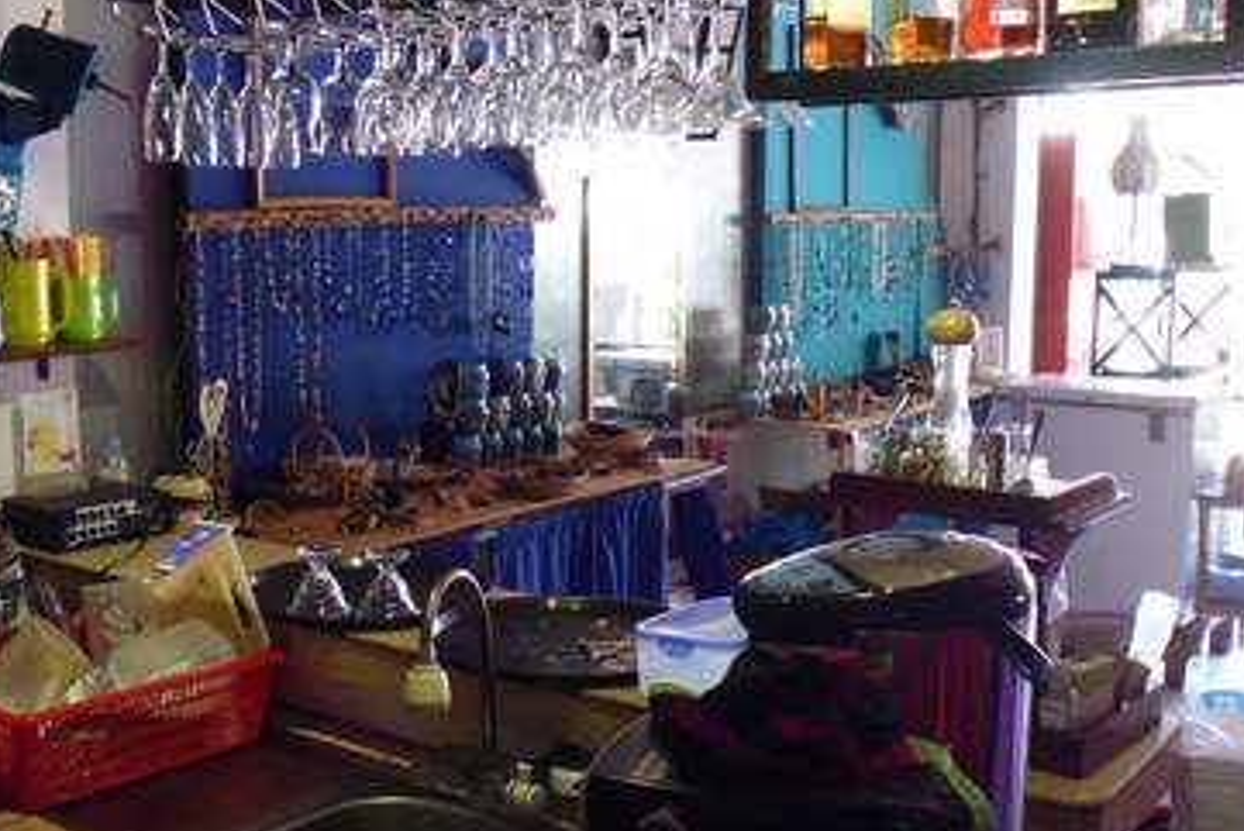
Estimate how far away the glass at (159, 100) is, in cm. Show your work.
Endpoints: (164, 39), (161, 166)
Physical size ≈ 19.8 cm
Size in the image = sqrt((164 - 161)^2 + (166 - 39)^2) = 127 px
Focal length ≈ 1430 px
Depth = focal length * physical size / size in the image = 1430 * 19.8 / 127 = 222.9 cm
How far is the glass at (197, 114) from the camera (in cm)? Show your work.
Endpoints: (192, 48), (197, 167)
Physical size ≈ 18.8 cm
Size in the image = sqrt((197 - 192)^2 + (167 - 48)^2) = 119 px
Depth = focal length * physical size / size in the image = 1430 * 18.8 / 119 = 225.9 cm
